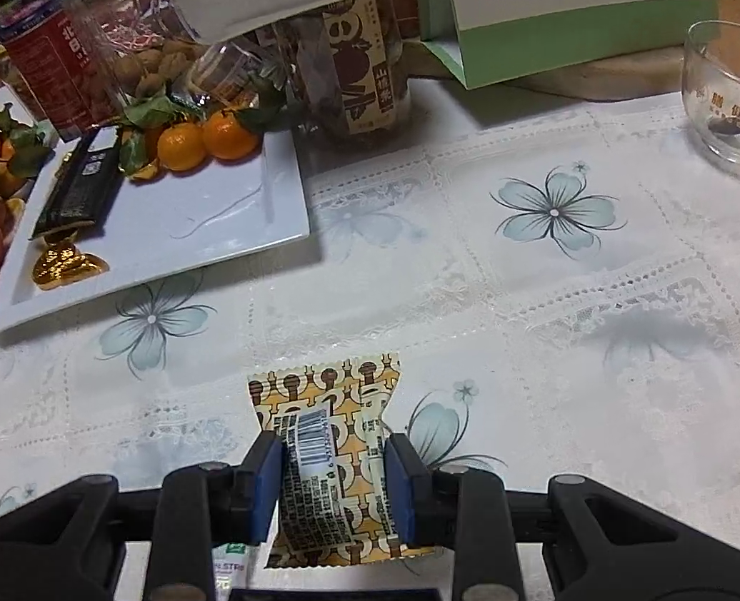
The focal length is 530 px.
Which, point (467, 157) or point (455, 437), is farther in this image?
point (467, 157)

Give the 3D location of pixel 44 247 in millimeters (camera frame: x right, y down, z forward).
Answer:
(-264, -45, 377)

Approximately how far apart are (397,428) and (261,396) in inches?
4.25

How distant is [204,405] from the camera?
10.79 inches

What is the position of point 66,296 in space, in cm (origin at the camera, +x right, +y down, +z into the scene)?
(-20.3, -0.4, 31.7)

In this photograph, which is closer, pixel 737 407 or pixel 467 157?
pixel 737 407

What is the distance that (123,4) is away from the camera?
40.1 cm

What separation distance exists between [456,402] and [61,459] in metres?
0.226

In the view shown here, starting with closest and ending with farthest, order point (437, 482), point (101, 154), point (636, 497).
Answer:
point (437, 482)
point (636, 497)
point (101, 154)

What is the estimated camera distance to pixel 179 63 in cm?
46.6

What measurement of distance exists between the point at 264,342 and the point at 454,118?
223 millimetres

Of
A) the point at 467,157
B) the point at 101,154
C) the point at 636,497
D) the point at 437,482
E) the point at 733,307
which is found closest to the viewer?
the point at 437,482

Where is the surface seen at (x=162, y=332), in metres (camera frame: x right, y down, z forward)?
(-0.126, 0.019, 0.307)

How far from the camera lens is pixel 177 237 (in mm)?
353

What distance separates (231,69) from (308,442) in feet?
1.055

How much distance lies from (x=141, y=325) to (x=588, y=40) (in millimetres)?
370

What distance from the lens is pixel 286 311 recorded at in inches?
11.86

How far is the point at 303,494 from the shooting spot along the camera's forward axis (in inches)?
5.61

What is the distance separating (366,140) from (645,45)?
0.240m

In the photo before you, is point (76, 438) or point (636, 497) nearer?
point (636, 497)

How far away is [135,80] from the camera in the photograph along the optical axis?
18.12 inches

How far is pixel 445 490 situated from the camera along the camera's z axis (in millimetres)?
97

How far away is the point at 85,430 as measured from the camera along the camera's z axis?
276 mm
